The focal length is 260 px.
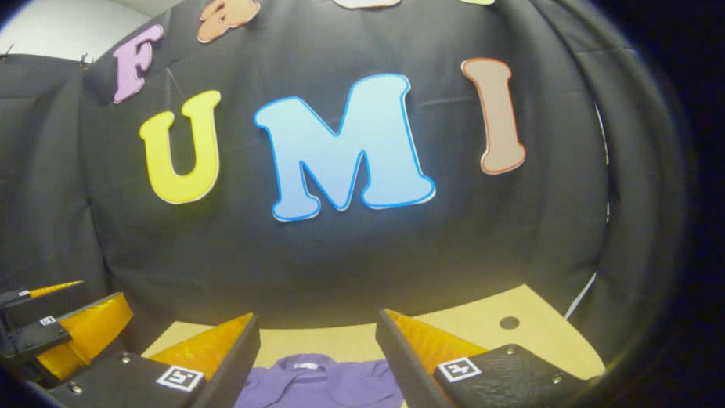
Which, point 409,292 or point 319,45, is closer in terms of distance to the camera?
point 319,45

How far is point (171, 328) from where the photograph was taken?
0.58 meters

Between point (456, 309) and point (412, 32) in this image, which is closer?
point (412, 32)

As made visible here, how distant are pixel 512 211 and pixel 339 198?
47.6cm

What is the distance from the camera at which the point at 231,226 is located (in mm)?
570

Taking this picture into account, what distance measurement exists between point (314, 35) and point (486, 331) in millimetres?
986

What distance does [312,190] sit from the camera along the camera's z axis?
1.833ft

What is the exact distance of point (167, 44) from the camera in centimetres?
45.4

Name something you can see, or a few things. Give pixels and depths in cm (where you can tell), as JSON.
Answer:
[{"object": "pale wooden bench", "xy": [490, 326], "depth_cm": 55.7}, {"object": "purple garment", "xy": [318, 394]}]

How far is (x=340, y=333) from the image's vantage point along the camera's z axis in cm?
63.2

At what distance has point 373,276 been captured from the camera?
607 millimetres

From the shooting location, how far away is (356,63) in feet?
1.71

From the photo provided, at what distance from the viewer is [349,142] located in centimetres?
53.9

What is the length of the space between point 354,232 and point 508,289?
557 millimetres

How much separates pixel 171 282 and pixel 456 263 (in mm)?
844

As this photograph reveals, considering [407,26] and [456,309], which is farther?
[456,309]

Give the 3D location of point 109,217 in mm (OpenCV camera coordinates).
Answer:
(-827, 54, 515)

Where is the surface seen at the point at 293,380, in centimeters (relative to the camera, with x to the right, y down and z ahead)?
(-13.2, 47.3, 44.0)
